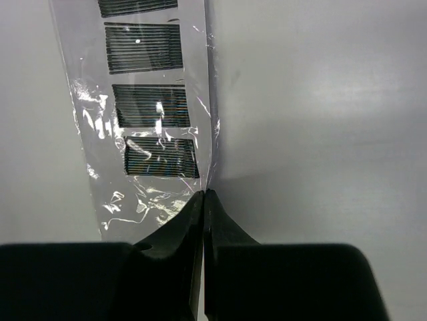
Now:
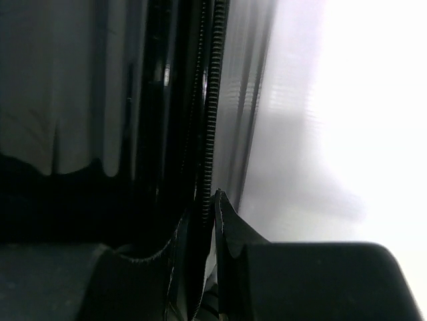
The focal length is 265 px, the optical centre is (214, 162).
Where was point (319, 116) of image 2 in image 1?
out of view
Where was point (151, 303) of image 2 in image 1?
on the gripper
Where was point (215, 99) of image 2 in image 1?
moved
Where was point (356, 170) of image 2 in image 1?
out of view
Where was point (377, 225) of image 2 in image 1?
out of view
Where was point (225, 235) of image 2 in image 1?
on the gripper
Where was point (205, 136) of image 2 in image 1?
moved
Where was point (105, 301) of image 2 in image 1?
on the gripper
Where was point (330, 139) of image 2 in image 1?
out of view
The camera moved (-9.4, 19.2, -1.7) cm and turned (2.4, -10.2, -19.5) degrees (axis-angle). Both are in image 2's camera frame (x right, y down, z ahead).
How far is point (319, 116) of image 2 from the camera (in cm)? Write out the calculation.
Match in image 1: out of view, so can't triangulate
Estimated depth ≈ 19.9 cm
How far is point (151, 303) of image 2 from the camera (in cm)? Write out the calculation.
Match in image 1: it moves with the camera, so can't triangulate
Estimated depth ≈ 5.7 cm
